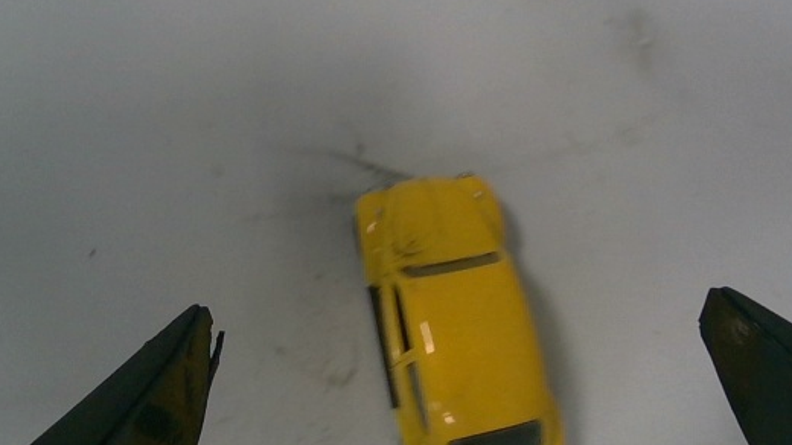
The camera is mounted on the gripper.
the car located at [477, 413] alignment move from the gripper axis (mm; positive means right and up): +16, -64
axial distance tip to the car located at [477, 413] (mm): 30
